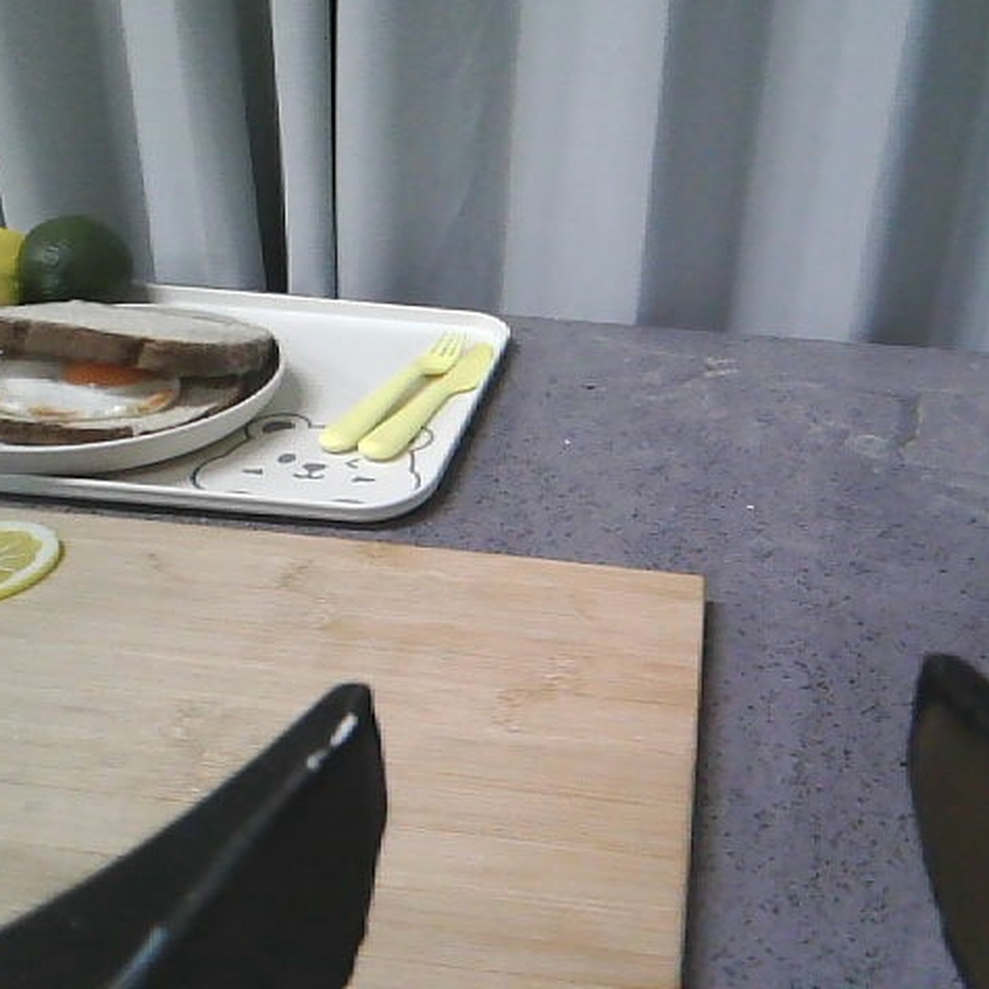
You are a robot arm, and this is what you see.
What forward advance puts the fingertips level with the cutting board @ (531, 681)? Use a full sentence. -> The along-axis distance from the fingertips to the cutting board @ (531, 681) works out to 23.3 cm.
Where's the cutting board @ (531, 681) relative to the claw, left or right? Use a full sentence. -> With respect to the fingers, the cutting board @ (531, 681) is located on the left.
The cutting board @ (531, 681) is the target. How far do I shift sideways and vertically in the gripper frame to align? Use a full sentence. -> The in-plane displacement from the gripper axis to the cutting board @ (531, 681) amounts to 4.3 cm to the left and 14.0 cm down.
